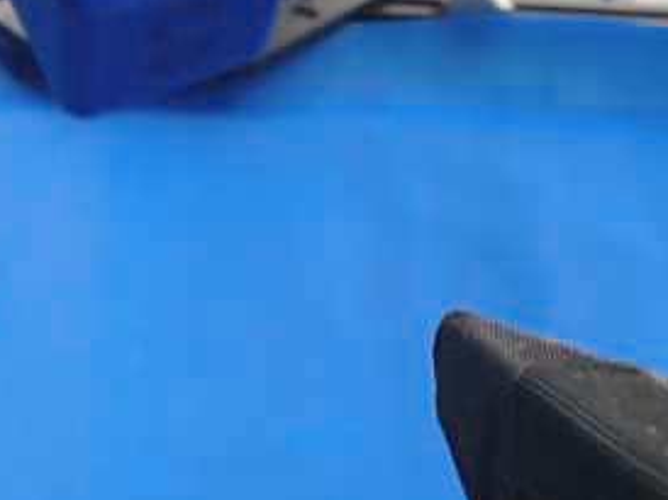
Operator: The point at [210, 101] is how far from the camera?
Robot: 601 millimetres
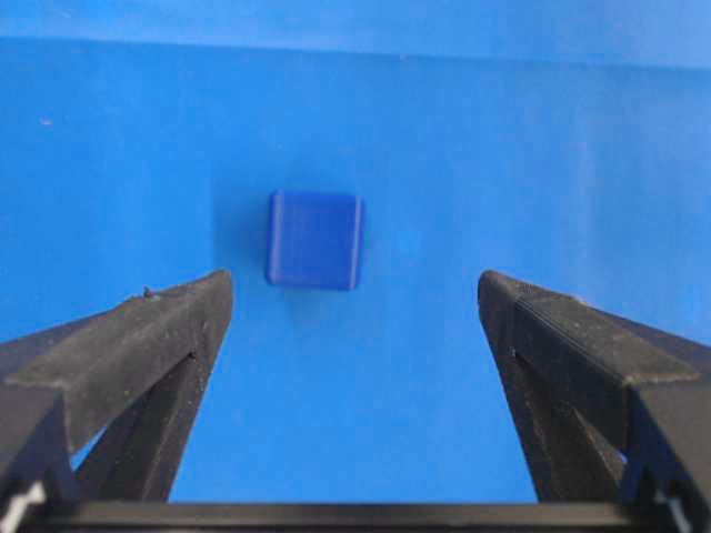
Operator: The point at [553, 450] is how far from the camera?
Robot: 127 millimetres
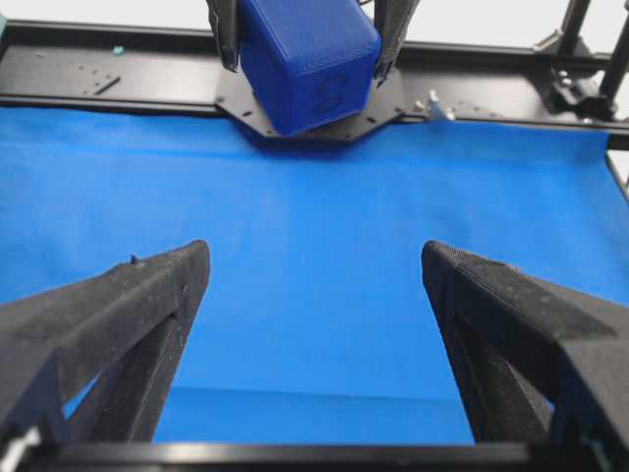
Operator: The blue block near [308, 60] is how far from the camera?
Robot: 400 millimetres
